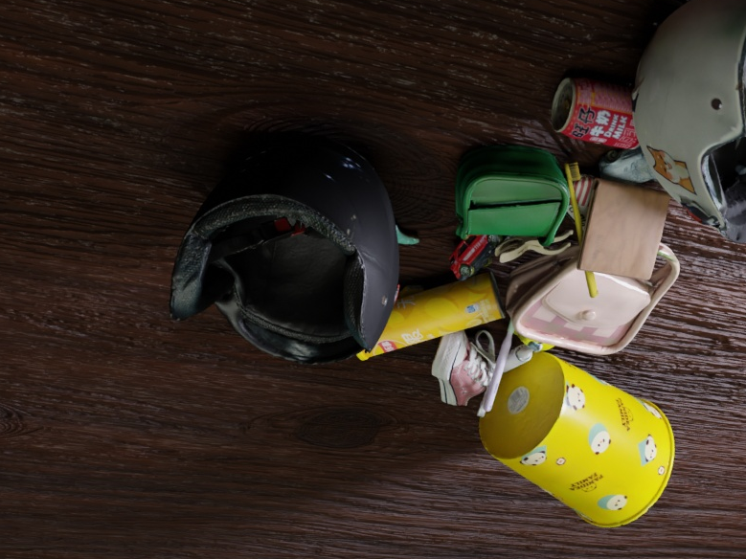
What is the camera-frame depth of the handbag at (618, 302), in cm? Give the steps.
Edges: (507, 286), (677, 278)
Physical span across the view ≈ 23.0 cm
Apparent span = √((677 - 507)² + (286 - 278)²) = 170 px
Focal length ≈ 880 px
Distance from the camera = focal length · physical span / apparent span = 880 · 23.0 / 170 = 119.1 cm
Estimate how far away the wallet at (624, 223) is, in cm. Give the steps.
Edges: (634, 185), (613, 275)
Physical span across the view ≈ 11.2 cm
Apparent span = √((634 - 613)² + (275 - 185)²) = 92 px
Distance from the camera = focal length · physical span / apparent span = 880 · 11.2 / 92 = 107.1 cm
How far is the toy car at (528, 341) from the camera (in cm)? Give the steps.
Edges: (508, 323), (553, 348)
Physical span across the view ≈ 7.8 cm
Apparent span = √((553 - 508)² + (348 - 323)²) = 51 px
Distance from the camera = focal length · physical span / apparent span = 880 · 7.8 / 51 = 134.6 cm
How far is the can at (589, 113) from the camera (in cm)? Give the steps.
Edges: (550, 113), (632, 113)
Physical span across the view ≈ 9.0 cm
Apparent span = 632 - 550 = 82 px
Distance from the camera = focal length · physical span / apparent span = 880 · 9.0 / 82 = 96.6 cm
